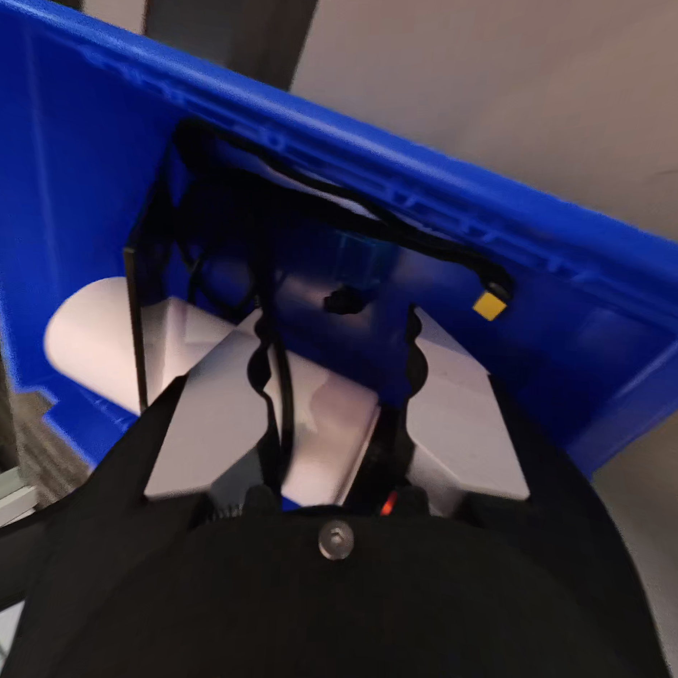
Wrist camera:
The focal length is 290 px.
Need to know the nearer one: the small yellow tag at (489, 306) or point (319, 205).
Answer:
The small yellow tag at (489, 306).
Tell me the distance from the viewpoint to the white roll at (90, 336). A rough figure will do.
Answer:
15 centimeters.
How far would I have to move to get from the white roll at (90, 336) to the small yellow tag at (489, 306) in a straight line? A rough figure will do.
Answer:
20 centimeters.
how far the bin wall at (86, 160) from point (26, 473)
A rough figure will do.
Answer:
499 centimeters.
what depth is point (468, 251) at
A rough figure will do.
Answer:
14 centimeters.
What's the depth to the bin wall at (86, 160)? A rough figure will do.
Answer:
16 centimeters.
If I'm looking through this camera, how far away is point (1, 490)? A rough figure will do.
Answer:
327 centimeters.
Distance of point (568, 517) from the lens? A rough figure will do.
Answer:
6 centimeters.
